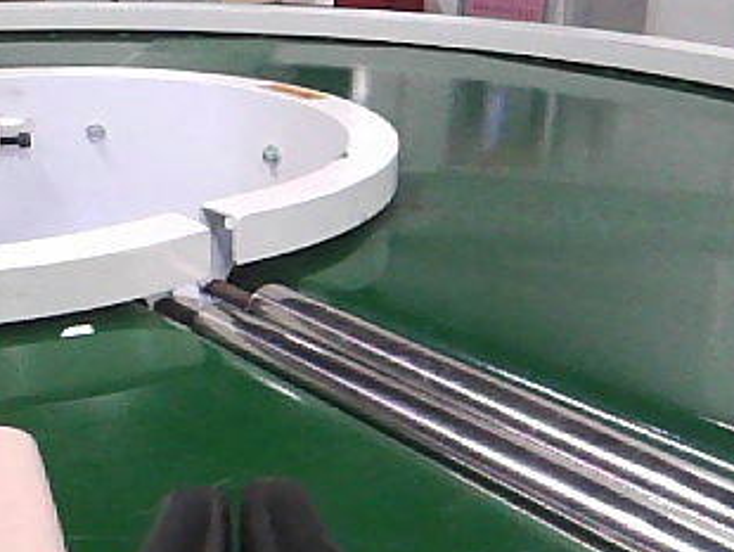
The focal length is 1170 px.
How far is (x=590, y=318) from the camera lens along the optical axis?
67.9cm

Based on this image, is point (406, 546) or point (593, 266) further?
point (593, 266)

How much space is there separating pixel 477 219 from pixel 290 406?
1.104 ft

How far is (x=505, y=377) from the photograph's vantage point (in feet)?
1.972

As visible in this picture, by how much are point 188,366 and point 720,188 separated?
51.5 centimetres

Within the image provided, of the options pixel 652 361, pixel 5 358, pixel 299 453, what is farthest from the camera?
pixel 652 361

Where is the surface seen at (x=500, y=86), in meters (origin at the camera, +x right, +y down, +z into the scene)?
(0.146, -0.209, 1.316)

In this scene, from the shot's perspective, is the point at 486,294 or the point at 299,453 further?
the point at 486,294

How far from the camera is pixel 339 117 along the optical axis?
0.983m

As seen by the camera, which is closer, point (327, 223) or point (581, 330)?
point (581, 330)

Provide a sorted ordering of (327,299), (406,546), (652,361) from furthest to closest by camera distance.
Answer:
(327,299) → (652,361) → (406,546)

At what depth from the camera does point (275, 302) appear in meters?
0.683

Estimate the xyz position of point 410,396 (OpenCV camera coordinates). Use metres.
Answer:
(0.021, 0.059, 0.573)

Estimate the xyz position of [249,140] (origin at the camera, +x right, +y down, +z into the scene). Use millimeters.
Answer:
(-110, -128, 1096)

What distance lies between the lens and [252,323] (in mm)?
650

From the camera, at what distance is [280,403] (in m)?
0.557

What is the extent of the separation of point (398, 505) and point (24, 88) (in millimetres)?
784

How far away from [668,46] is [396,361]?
0.892m

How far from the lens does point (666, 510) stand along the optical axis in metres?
0.485

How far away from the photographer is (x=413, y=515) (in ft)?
1.549

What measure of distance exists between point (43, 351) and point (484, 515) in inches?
9.98

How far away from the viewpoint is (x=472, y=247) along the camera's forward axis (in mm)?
793

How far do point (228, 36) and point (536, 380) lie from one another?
116.9 centimetres
